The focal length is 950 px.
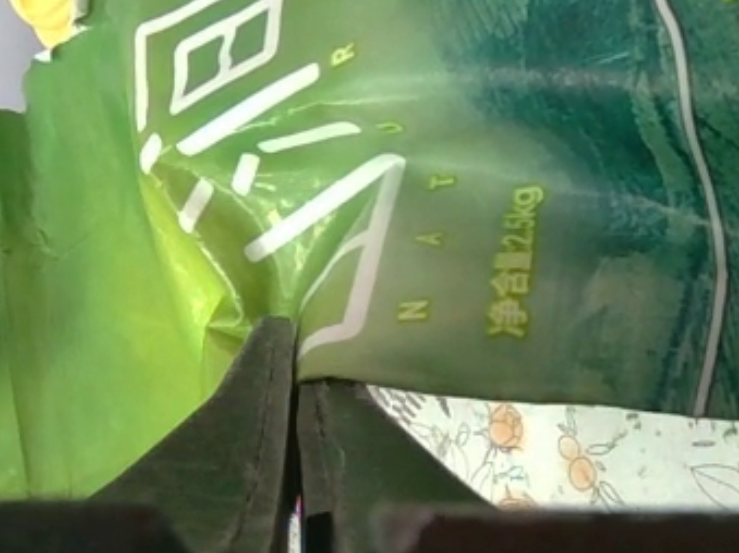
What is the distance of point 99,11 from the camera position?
18.0 centimetres

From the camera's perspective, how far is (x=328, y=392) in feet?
0.363

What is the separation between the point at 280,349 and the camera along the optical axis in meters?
0.128

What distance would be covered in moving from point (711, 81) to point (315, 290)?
58 mm

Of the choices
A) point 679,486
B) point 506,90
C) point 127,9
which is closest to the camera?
point 506,90

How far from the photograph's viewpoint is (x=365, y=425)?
0.101m

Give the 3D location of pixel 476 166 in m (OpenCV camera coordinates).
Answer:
(0.014, -0.015, 0.127)

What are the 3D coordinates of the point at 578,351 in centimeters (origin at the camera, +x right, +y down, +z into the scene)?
(2.5, 0.9, 11.8)

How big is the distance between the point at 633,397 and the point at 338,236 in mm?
44

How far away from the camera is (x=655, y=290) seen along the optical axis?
118 millimetres

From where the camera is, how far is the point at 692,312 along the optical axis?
4.59 inches

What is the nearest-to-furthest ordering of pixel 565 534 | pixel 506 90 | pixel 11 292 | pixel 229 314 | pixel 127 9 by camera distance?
1. pixel 565 534
2. pixel 506 90
3. pixel 229 314
4. pixel 127 9
5. pixel 11 292

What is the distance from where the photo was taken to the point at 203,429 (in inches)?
3.86

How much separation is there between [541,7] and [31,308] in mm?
125

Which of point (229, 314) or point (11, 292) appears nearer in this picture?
point (229, 314)

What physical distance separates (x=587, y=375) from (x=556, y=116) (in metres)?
0.034

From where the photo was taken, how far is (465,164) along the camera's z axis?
0.128m

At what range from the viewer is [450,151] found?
0.424 feet

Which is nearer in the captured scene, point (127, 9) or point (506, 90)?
point (506, 90)

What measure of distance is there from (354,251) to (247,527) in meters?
0.060

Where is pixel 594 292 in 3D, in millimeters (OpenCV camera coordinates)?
(27, 2, 119)

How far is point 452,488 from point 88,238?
12.9 centimetres
